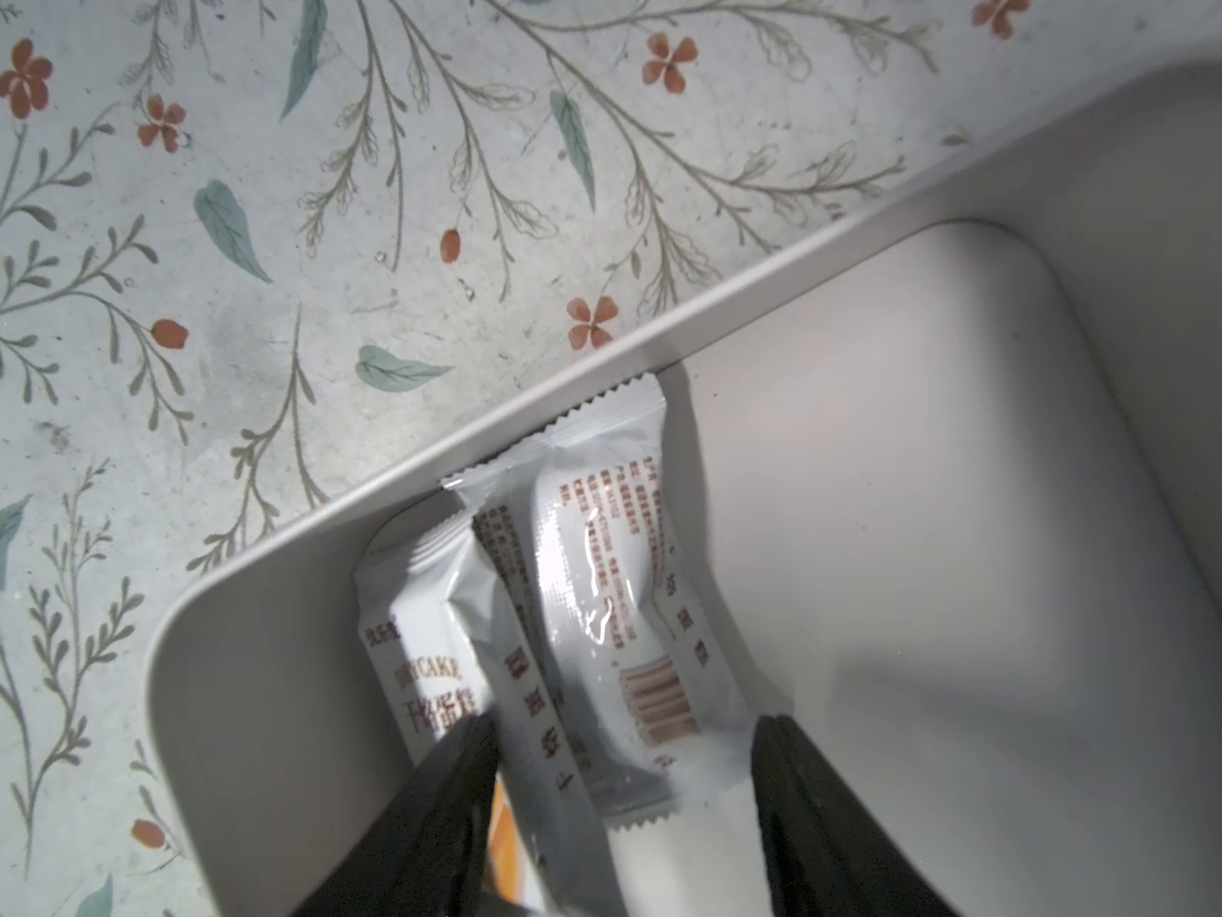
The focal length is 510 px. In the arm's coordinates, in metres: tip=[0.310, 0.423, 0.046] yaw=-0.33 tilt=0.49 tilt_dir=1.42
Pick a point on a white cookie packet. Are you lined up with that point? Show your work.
White cookie packet: pixel (609, 602)
Where the gripper would land: (635, 727)
Gap right in the picture ≈ -0.005 m
Gap up in the picture ≈ 0.023 m
Picture right, in the arm's axes = (cos(yaw), sin(yaw)) = (cos(-0.33), sin(-0.33)) = (0.946, -0.324)
Picture up, in the arm's axes = (-sin(yaw), cos(yaw)) = (0.324, 0.946)
Move = gap right × picture right + gap up × picture up = -0.005 × (0.946, -0.324) + 0.023 × (0.324, 0.946) = (0.003, 0.023) m
Target = tip + move = (0.310, 0.423) + (0.003, 0.023) = (0.313, 0.446) m
Length of the move = √(0.003² + 0.023²) = 0.023 m
Lined up (within 0.02 m)? 0.023 ≥ 0.02, so no
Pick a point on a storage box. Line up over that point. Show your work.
Storage box: pixel (948, 557)
Where the gripper would land: (635, 727)
Gap right in the picture ≈ 0.072 m
Gap up in the picture ≈ 0.029 m
Picture right, in the arm's axes = (cos(yaw), sin(yaw)) = (cos(-0.33), sin(-0.33)) = (0.946, -0.324)
Picture up, in the arm's axes = (-sin(yaw), cos(yaw)) = (0.324, 0.946)
Move = gap right × picture right + gap up × picture up = 0.072 × (0.946, -0.324) + 0.029 × (0.324, 0.946) = (0.078, 0.004) m
Target = tip + move = (0.310, 0.423) + (0.078, 0.004) = (0.388, 0.427) m
Length of the move = √(0.078² + 0.004²) = 0.078 m
Lined up before the move (within 0.02 m)? 0.078 ≥ 0.02, so no
